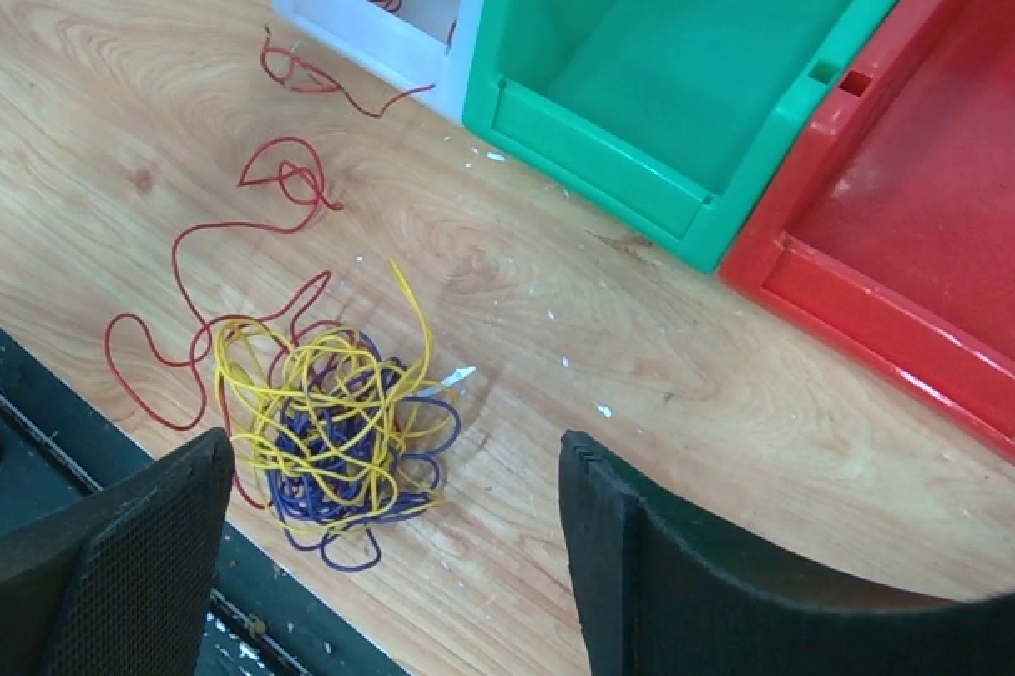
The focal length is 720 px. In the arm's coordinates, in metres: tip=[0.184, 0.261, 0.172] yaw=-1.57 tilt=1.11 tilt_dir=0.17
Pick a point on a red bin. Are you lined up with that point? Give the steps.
Red bin: pixel (994, 207)
Going straight down, the gripper lands at: (533, 479)
Gap right in the image ≈ 0.174 m
Gap up in the image ≈ 0.097 m
Image right, in the arm's axes = (cos(yaw), sin(yaw)) = (cos(-1.57), sin(-1.57)) = (0.001, -1.000)
Image up, in the arm's axes = (-sin(yaw), cos(yaw)) = (1.000, 0.001)
Move = gap right * image right + gap up * image up = 0.174 * (0.001, -1.000) + 0.097 * (1.000, 0.001) = (0.097, -0.174) m
Goal = tip + move = (0.184, 0.261) + (0.097, -0.174) = (0.281, 0.087) m
Length of the move = sqrt(0.097^2 + (-0.174)^2) = 0.199 m
Lined up (within 0.02 m)? 0.199 >= 0.02, so no
